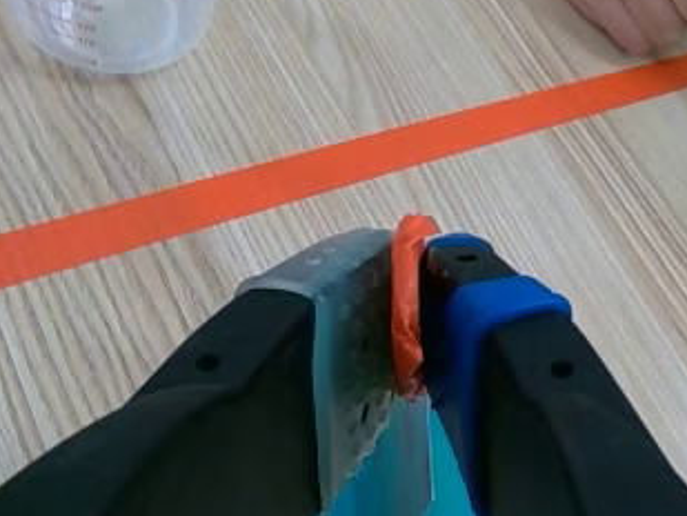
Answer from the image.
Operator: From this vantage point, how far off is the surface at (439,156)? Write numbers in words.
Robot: three hundred seventy-one millimetres
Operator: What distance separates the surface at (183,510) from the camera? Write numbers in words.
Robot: seventy-nine millimetres
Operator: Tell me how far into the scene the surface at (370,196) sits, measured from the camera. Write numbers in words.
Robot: three hundred fifty-three millimetres
